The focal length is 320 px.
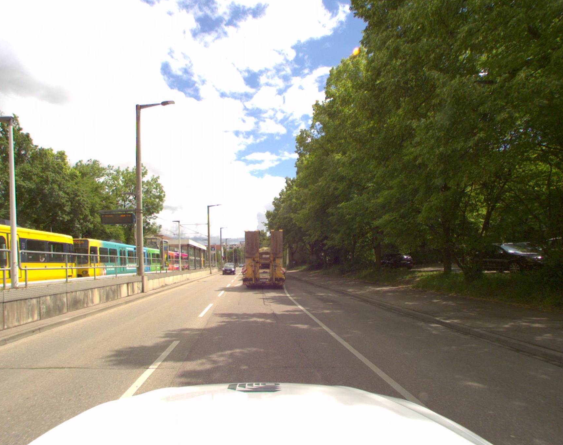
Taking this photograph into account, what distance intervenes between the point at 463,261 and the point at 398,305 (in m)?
4.75

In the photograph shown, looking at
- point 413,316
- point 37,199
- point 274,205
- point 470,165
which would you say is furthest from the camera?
point 274,205

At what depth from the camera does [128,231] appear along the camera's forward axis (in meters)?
45.5

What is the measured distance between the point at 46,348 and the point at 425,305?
33.0ft

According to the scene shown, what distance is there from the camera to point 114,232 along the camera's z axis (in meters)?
34.7

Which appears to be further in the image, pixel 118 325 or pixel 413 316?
pixel 413 316

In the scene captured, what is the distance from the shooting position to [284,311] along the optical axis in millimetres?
9848

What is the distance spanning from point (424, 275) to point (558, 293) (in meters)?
8.20

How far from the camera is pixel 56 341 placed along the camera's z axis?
18.3ft

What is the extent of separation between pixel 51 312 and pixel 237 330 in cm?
522

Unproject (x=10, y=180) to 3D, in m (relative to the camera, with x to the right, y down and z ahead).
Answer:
(-6.36, -1.00, 7.03)

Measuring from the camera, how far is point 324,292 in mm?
16254

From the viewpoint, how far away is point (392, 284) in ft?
56.7

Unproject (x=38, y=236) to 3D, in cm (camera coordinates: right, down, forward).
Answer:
(-1263, 71, 1535)

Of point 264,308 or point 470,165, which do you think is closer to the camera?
point 470,165

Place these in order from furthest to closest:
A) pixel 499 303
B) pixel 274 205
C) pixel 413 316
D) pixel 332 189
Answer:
pixel 274 205, pixel 332 189, pixel 499 303, pixel 413 316

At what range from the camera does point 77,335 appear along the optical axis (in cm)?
611

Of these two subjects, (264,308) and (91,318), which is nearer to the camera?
(91,318)

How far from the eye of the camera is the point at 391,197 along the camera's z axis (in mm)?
13087

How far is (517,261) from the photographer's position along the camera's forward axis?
14.7 meters

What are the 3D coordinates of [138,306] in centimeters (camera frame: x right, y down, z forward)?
(-509, 294, 1058)

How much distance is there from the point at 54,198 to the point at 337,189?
21.1 metres

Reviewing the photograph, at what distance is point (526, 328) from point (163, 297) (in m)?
12.6
